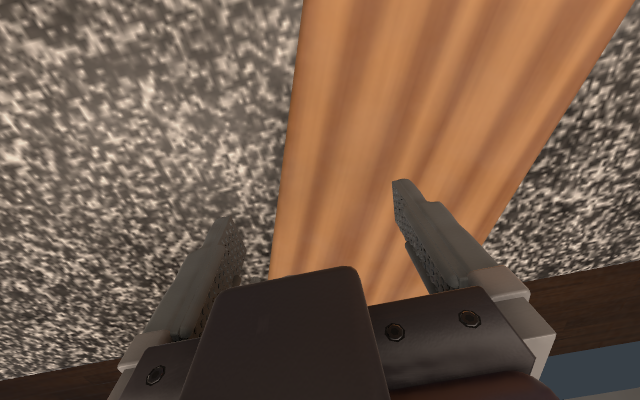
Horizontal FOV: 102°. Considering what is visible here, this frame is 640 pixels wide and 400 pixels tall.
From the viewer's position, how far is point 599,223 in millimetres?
313

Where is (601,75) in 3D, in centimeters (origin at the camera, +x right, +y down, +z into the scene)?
(24.8, -11.0, 22.9)

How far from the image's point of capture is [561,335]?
2037 millimetres

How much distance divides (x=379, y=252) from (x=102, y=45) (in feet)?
1.01

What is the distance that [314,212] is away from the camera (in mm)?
262

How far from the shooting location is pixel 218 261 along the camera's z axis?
4.78 inches

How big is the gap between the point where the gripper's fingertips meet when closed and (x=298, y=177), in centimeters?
9.2

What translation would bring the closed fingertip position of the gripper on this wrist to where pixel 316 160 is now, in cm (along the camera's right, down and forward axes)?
(0.0, -4.6, 7.7)

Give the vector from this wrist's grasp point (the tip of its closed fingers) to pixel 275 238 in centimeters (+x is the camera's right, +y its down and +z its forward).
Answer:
(-4.5, 3.1, 12.1)

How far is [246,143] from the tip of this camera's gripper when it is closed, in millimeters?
124

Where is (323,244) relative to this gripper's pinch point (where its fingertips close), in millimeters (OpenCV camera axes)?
(7, 38, 125)

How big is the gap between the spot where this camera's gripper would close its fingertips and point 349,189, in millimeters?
101

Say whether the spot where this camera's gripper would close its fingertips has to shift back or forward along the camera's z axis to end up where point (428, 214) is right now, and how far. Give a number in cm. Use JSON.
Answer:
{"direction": "back", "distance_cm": 4.5}

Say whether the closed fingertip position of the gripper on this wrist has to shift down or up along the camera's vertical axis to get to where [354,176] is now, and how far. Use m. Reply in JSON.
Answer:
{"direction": "up", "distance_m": 0.033}

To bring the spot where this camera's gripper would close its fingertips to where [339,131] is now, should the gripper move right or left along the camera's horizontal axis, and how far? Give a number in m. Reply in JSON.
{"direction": "right", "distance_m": 0.020}

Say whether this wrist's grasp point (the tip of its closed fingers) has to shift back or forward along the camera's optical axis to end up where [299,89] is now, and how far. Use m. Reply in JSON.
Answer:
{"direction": "forward", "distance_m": 0.048}

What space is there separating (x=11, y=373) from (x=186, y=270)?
551 mm

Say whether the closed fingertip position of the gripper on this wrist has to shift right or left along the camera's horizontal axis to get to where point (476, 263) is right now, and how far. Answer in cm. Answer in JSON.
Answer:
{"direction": "right", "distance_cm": 5.5}

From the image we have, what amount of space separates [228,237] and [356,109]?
14.4 cm

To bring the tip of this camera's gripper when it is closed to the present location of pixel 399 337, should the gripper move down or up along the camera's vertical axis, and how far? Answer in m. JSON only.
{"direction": "down", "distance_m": 0.021}
